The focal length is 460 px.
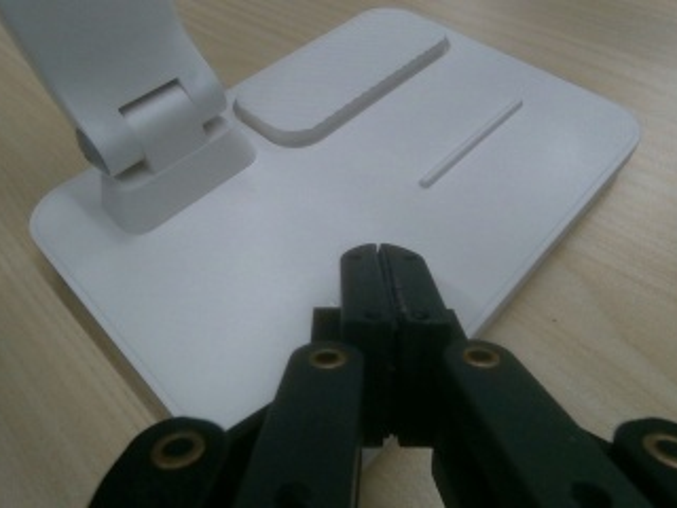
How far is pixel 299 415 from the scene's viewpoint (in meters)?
0.06

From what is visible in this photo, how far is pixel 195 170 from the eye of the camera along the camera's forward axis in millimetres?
134

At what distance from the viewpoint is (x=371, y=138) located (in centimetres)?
15.3

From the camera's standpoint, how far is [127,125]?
11.6cm

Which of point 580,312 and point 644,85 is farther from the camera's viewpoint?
point 644,85

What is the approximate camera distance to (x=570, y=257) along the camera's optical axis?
0.462ft

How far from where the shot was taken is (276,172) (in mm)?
145

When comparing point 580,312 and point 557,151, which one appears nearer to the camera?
point 580,312

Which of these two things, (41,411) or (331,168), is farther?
(331,168)

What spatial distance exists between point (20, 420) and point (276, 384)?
7.1 centimetres

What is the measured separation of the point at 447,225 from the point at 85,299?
101mm

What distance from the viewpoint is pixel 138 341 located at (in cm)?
11.3

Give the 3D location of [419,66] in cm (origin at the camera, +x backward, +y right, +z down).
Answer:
(-17.3, 3.1, -7.0)

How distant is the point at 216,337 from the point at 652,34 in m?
0.24

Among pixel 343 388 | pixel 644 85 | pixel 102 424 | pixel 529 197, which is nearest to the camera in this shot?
pixel 343 388

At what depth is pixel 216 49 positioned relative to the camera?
0.23 metres

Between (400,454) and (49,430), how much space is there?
88mm

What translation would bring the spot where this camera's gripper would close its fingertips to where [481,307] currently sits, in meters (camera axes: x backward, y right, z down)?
(-0.005, 0.028, 0.007)

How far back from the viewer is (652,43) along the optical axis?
211 mm

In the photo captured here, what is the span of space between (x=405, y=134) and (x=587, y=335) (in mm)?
82

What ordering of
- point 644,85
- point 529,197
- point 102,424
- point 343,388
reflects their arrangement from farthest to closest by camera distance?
point 644,85
point 529,197
point 102,424
point 343,388

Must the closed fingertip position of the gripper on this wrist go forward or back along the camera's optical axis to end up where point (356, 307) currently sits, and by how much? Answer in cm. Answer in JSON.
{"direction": "back", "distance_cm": 3.3}

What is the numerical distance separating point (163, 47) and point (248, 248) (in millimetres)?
56

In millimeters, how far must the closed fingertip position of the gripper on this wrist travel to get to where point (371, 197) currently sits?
35

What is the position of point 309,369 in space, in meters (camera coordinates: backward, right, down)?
(-0.067, -0.004, 0.017)

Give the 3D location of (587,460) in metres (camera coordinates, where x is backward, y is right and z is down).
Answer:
(-0.050, 0.027, 0.022)

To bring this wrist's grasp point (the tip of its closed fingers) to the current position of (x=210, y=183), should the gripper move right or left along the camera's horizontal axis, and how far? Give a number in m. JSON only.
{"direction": "left", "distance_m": 0.047}
